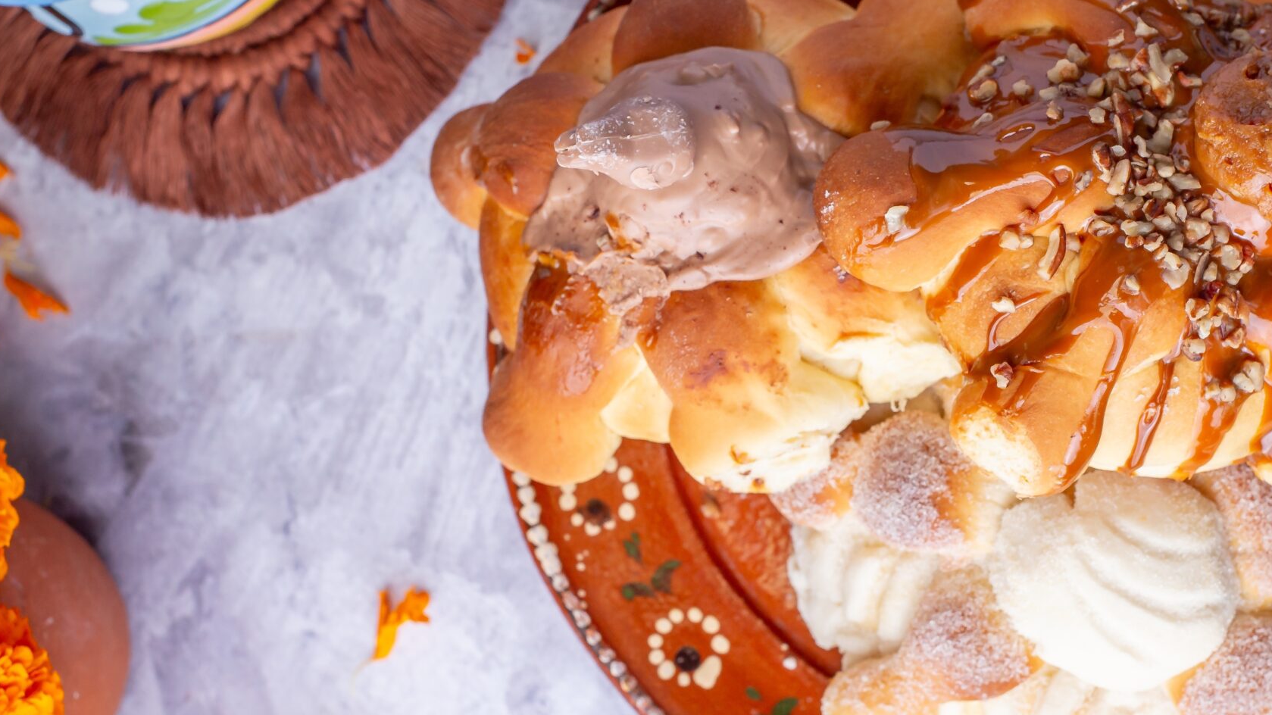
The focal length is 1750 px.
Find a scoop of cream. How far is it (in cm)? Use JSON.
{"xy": [684, 176], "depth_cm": 36.1}
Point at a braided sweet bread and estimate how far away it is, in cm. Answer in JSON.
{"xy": [1142, 226], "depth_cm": 35.5}
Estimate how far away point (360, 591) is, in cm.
50.6
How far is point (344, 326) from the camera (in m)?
0.50
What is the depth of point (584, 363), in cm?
39.5
